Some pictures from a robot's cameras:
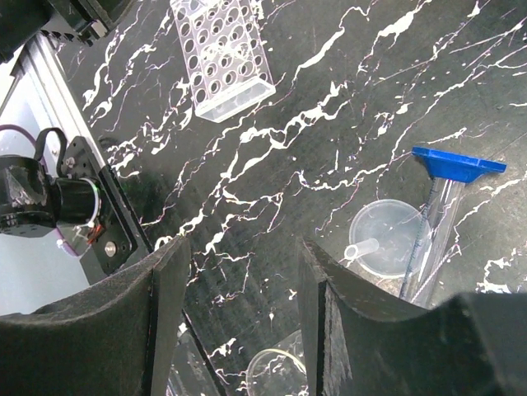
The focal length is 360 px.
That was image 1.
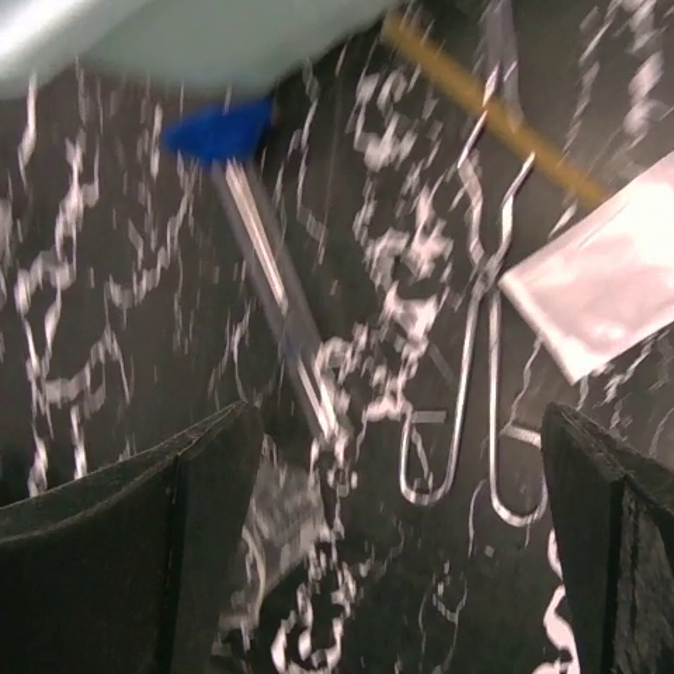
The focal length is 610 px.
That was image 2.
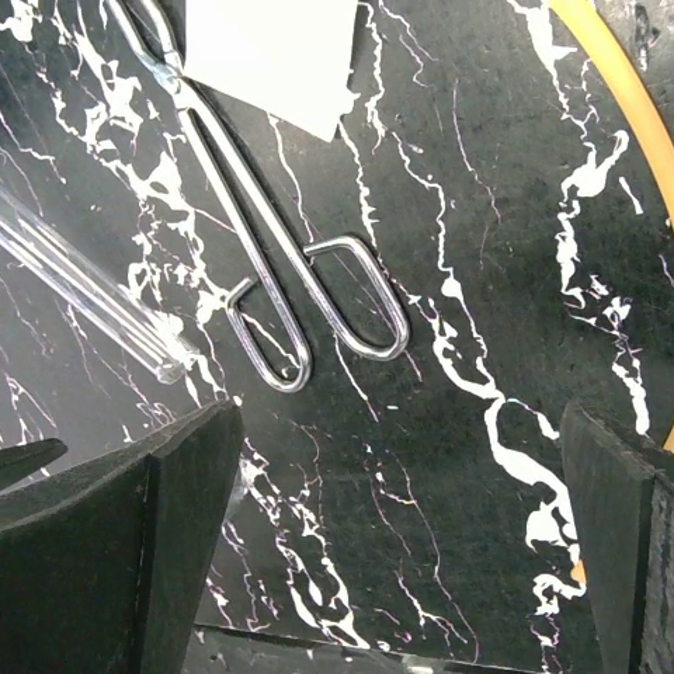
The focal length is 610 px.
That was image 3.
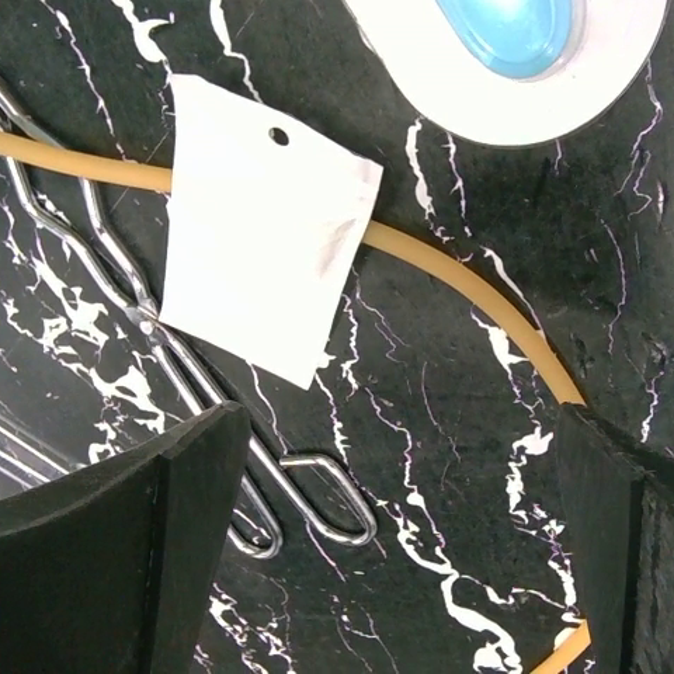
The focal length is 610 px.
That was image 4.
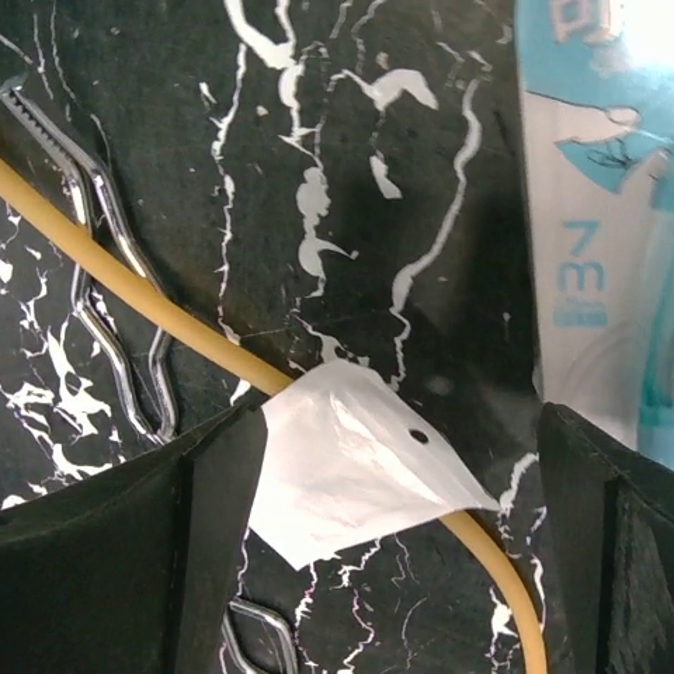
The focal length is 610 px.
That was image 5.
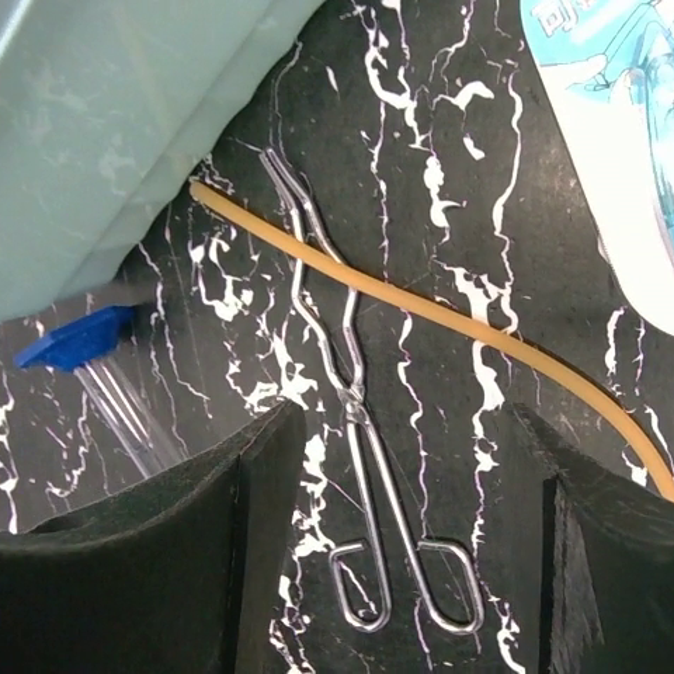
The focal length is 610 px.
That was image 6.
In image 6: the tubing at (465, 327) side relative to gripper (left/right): Right
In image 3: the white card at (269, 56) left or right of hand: Left
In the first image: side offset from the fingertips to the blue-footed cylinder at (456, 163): Right by 132mm
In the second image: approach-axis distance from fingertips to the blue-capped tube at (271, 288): 148mm
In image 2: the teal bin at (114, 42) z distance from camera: 190mm
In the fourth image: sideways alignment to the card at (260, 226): Left by 42mm
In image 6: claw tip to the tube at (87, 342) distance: 214mm
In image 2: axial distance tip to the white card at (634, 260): 110mm
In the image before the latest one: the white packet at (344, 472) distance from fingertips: 38mm
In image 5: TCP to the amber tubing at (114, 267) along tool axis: 39mm
